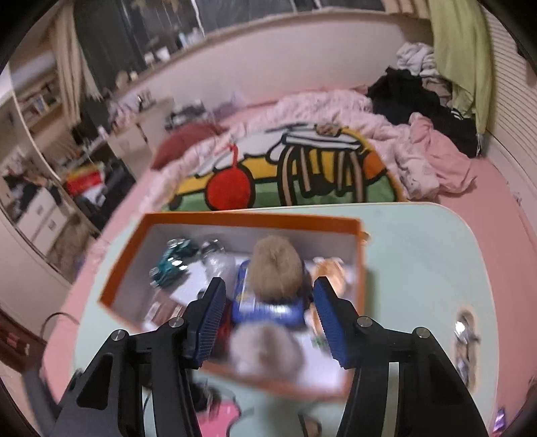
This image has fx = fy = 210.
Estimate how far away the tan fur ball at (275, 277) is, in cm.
18.1
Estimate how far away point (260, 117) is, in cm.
76.2
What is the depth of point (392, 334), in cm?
6.2
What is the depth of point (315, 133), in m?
0.286
